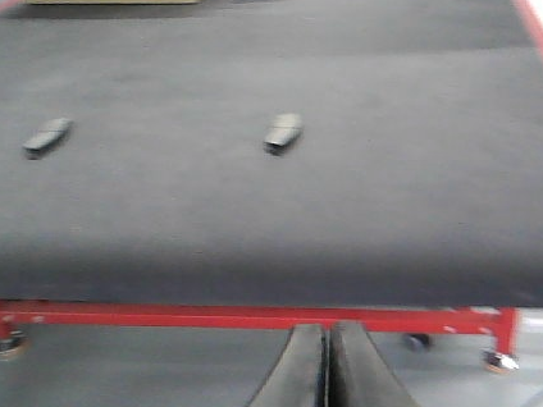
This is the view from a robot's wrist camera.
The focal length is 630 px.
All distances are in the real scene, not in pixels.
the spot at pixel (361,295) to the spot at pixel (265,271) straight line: 10.6 centimeters.
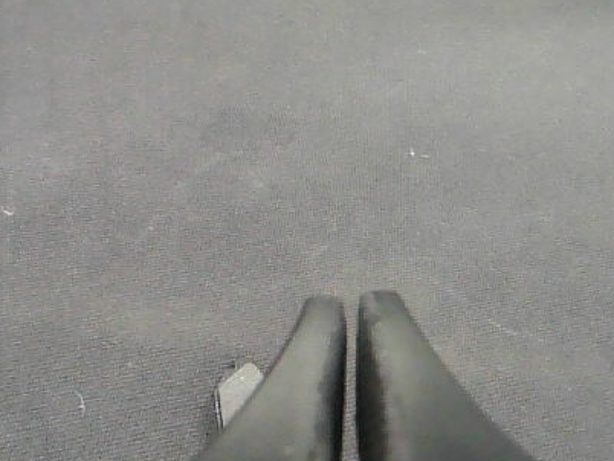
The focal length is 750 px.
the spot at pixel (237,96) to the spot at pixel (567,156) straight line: 25.6 centimeters.
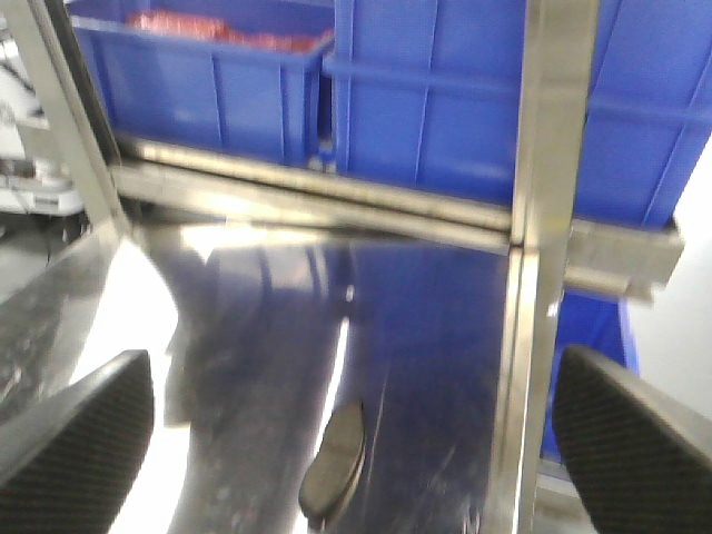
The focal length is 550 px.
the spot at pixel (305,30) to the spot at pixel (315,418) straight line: 77.7 centimeters.
